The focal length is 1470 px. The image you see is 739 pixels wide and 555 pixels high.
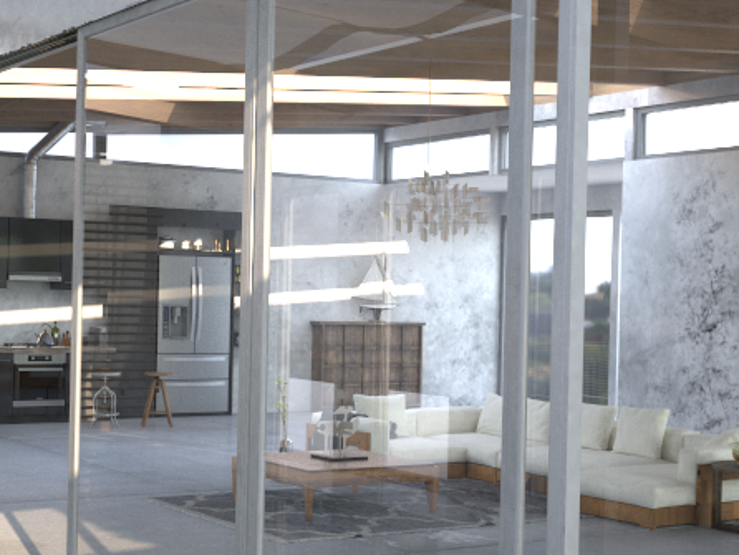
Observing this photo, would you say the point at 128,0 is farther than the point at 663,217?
Yes

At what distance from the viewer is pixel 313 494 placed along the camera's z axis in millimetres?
5004

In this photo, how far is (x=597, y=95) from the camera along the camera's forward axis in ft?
12.9

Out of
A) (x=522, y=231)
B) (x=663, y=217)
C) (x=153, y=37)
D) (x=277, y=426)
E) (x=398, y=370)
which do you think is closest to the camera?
(x=663, y=217)

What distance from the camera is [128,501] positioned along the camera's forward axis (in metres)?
6.37

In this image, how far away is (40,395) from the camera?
54.4 ft

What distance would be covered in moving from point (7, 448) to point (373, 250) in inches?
394

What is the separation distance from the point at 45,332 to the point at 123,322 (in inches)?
420

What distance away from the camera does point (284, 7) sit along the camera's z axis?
5276 mm

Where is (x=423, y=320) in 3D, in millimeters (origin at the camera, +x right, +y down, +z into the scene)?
(165, 131, 4464)

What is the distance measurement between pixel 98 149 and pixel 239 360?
5.64 ft

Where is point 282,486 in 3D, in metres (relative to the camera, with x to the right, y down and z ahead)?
(-0.31, 0.74, 5.20)

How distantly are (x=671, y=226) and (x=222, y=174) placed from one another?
2.41 metres

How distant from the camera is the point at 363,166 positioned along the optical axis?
4783 mm

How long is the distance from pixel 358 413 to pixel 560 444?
1.05m

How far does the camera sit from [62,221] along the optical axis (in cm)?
1698

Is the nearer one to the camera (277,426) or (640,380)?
(640,380)

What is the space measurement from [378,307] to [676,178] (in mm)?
1310

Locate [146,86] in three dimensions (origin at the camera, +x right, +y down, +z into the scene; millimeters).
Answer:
(-942, -807, 6309)

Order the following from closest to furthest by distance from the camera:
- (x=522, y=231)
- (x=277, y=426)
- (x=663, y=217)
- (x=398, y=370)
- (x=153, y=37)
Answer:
(x=663, y=217) < (x=522, y=231) < (x=398, y=370) < (x=277, y=426) < (x=153, y=37)

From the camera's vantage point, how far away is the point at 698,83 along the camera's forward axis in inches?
142

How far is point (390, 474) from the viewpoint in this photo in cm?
460

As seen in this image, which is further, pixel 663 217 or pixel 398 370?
pixel 398 370
